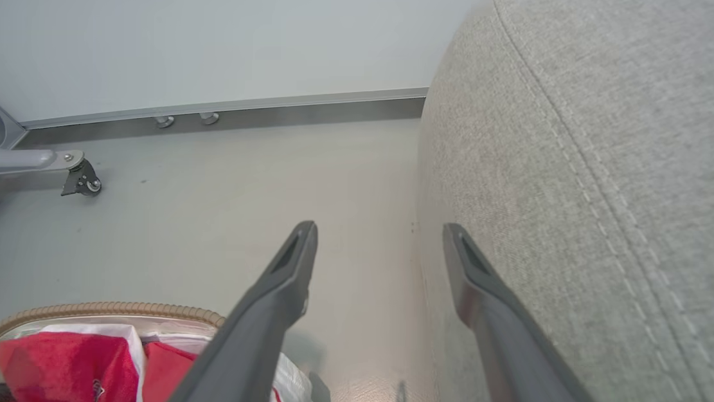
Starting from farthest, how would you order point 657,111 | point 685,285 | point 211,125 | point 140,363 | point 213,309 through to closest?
point 211,125, point 213,309, point 140,363, point 657,111, point 685,285

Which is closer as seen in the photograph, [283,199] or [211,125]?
[283,199]

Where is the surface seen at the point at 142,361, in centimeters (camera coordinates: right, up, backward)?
(-19.7, -14.7, -28.7)

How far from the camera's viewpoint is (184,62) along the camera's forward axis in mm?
539

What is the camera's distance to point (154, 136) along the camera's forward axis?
2.271 ft

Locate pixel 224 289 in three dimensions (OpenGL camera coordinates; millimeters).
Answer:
(-188, -126, -452)

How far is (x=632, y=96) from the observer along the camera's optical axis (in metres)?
0.109

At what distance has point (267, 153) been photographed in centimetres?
61.4

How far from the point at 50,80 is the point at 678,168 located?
2.756 ft

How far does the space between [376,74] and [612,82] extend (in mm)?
466

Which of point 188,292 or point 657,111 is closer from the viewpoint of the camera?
point 657,111

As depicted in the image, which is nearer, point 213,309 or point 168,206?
point 213,309

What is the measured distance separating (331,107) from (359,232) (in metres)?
0.326

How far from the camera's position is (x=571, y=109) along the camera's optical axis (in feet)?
0.401

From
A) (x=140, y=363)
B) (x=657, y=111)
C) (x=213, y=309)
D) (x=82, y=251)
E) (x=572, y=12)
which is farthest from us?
(x=82, y=251)

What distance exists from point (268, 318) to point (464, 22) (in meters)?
0.243

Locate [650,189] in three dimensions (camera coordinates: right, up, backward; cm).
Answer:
(9.0, 0.4, -9.2)

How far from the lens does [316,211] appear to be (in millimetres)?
515

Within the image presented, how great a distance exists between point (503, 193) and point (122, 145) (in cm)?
80.4

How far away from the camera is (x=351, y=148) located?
0.595m

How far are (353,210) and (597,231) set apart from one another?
16.51 inches

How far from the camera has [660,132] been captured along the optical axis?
0.321ft

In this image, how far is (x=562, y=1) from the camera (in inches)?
6.29
